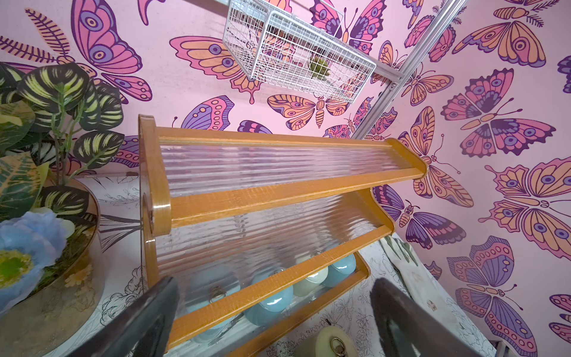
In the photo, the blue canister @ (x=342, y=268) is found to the right of the gripper.
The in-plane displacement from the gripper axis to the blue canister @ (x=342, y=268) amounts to 138 mm right and 262 mm down.
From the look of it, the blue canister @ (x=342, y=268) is 415 mm from the camera.
